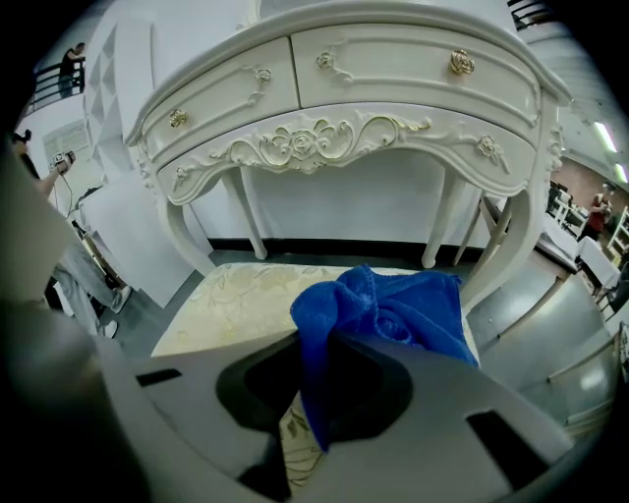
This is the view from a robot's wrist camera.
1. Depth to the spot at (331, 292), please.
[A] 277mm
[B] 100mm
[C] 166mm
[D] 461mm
B
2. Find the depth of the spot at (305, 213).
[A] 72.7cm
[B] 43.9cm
A
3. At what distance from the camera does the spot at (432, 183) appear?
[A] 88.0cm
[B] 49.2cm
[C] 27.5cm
B
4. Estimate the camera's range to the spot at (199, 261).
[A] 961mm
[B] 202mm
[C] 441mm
C
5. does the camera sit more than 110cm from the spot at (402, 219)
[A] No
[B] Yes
A
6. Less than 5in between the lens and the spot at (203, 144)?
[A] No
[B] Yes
A
